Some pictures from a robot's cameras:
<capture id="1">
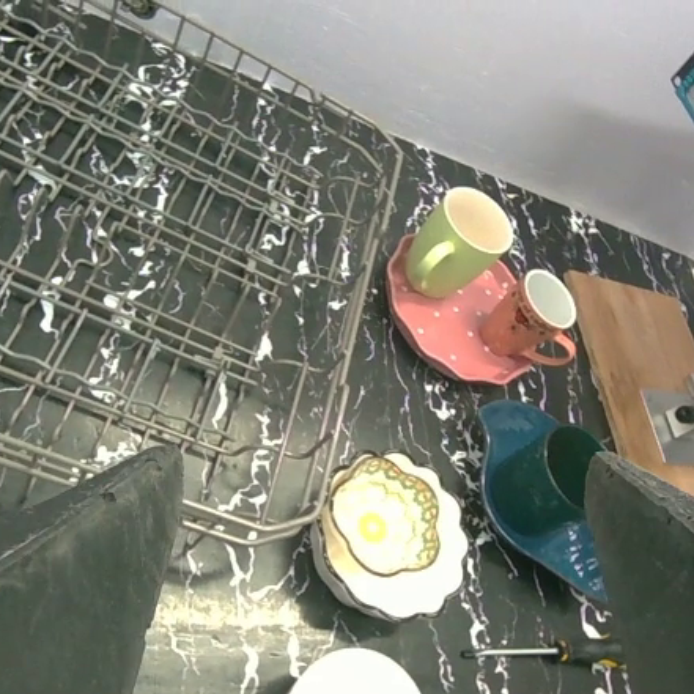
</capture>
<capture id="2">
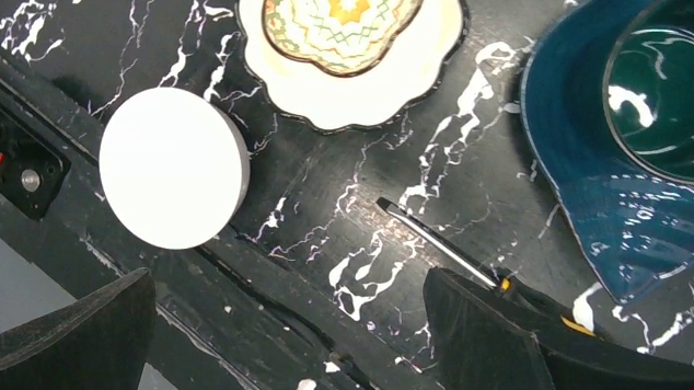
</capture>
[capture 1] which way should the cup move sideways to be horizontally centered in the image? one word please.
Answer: left
